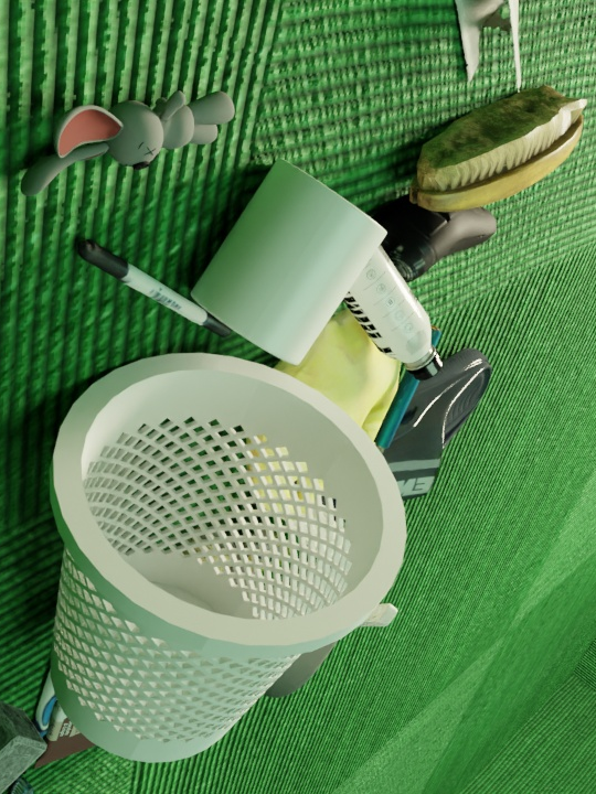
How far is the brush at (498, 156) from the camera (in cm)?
70.6
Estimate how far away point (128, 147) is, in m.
0.442
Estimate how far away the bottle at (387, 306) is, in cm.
67.1
